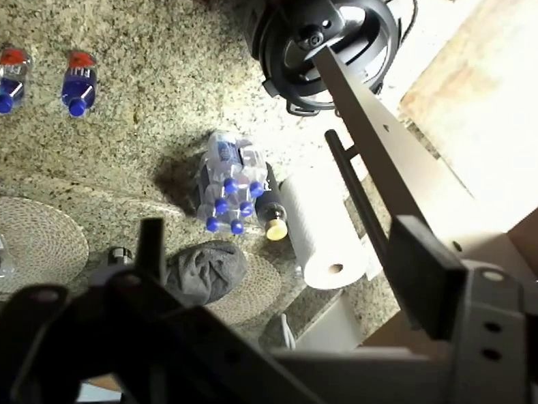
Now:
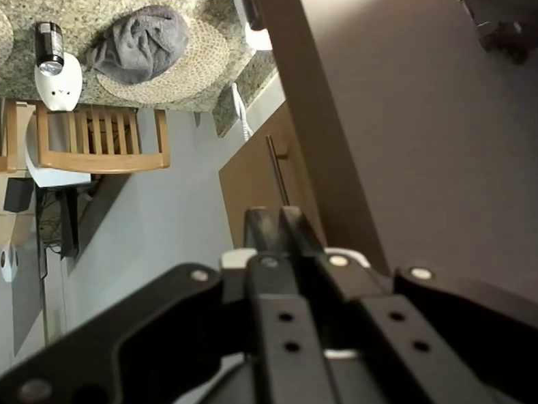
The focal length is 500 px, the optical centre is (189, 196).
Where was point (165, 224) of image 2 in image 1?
out of view
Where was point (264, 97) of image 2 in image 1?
[315, 332]
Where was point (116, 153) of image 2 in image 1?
hidden
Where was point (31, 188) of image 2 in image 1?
hidden
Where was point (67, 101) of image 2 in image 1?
hidden
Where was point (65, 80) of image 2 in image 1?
hidden
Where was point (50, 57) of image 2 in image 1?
hidden
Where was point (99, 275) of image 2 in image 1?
out of view
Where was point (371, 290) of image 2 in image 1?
on the gripper
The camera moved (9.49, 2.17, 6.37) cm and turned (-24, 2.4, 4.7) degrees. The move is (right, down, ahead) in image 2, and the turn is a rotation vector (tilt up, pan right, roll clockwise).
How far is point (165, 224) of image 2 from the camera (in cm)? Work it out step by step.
Same point in image 1: out of view, so can't triangulate
Depth by eye ≈ 219.6 cm
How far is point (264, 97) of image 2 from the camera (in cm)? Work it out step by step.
Same point in image 1: (315, 332)
Lens distortion: small
Without the rotation = (315, 332) rotated by (24, -2.4, -4.7) degrees = (292, 109)
Shift in x = 292 − 264 = 28 px
Pixels from centre = 292 − 189 = 103 px
Depth = (focal length × move right − pixels from centre × move ahead) ÷ shift = (500 × 9.49 − 103 × 6.37) ÷ 28 = (4745 − 656.11) ÷ 28 = 4088.89 ÷ 28 = 146.0 cm
